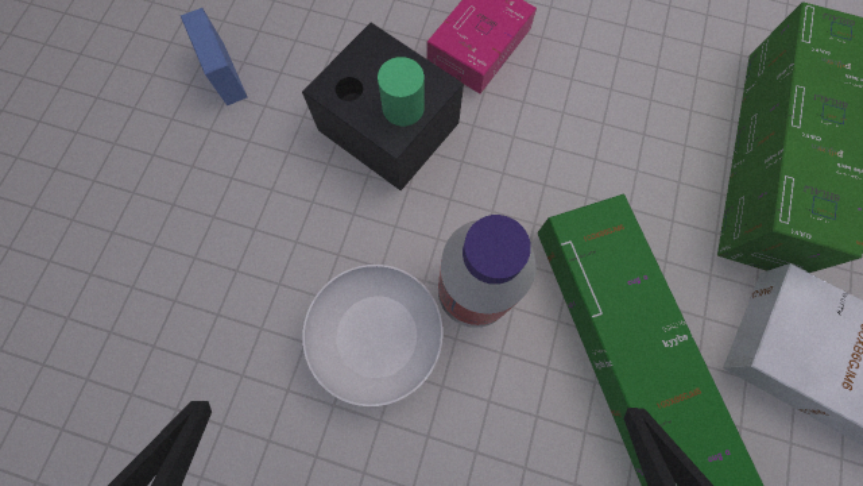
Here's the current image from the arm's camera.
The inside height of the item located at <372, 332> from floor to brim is 0.023 meters.
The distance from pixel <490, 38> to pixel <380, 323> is 0.218 meters.
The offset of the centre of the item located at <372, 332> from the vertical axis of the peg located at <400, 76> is 0.139 meters.
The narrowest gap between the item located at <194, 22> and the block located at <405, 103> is 0.061 meters.
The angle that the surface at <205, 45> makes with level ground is 0°.
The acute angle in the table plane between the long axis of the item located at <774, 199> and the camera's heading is 16°.
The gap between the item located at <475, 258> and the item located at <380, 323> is 0.005 meters.
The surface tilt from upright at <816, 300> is 90°.
